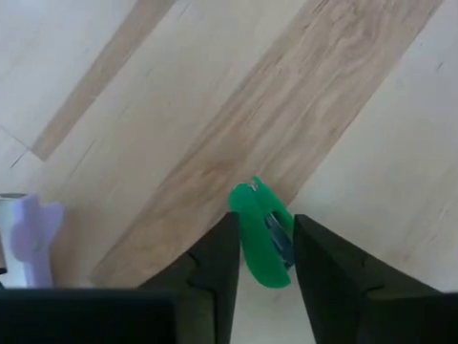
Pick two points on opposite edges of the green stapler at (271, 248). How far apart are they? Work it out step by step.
Actual span ≈ 4.2 cm
Endpoints: (252, 180), (283, 287)
Span in pixels = sqrt((283 - 252)^2 + (287 - 180)^2) = 111 px
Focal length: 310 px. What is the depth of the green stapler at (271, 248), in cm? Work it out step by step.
Depth = focal length * actual span / span in pixels = 310 * 4.2 / 111 = 11.7 cm
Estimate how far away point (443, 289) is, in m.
0.12
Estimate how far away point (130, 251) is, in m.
0.12
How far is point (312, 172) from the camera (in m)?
0.13
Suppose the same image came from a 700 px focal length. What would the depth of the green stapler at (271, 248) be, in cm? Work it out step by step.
Depth = focal length * actual span / span in pixels = 700 * 4.2 / 111 = 26.5 cm
